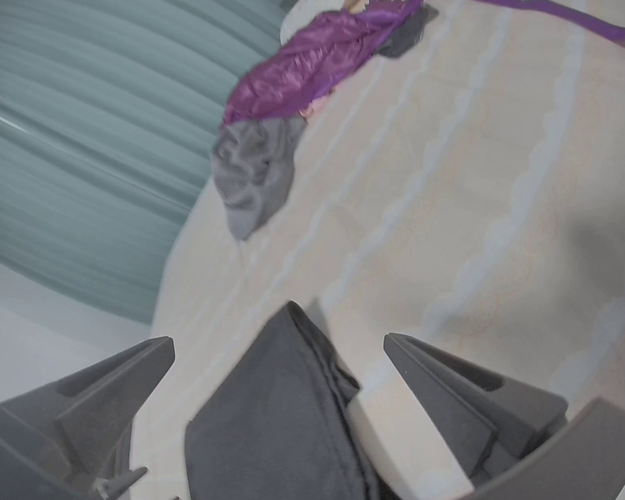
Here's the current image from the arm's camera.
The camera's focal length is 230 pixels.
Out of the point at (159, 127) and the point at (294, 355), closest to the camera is the point at (294, 355).
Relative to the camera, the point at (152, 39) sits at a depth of 792mm.
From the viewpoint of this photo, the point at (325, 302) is 205mm away.
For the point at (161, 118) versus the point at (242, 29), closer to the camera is the point at (242, 29).
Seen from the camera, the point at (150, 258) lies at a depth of 1684mm.
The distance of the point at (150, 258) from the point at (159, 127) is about 1112mm.
